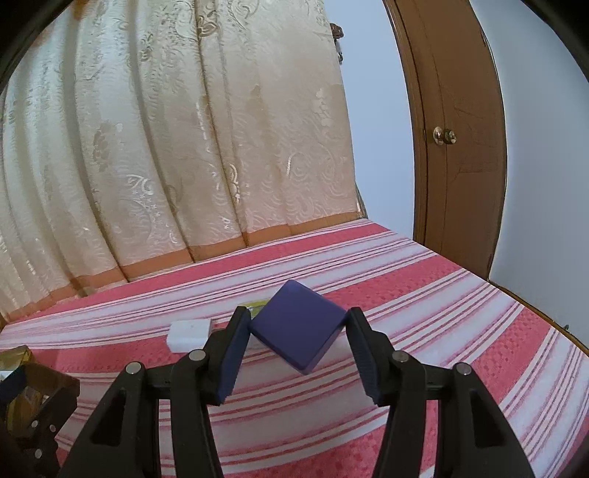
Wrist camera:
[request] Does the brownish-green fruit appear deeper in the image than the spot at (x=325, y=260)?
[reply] Not in frame.
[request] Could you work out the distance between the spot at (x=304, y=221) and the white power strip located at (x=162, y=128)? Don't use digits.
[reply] No white power strip visible.
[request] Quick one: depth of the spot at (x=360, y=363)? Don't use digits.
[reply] Nine centimetres.
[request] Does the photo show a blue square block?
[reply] Yes.
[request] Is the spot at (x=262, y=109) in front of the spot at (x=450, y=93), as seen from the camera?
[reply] Yes.
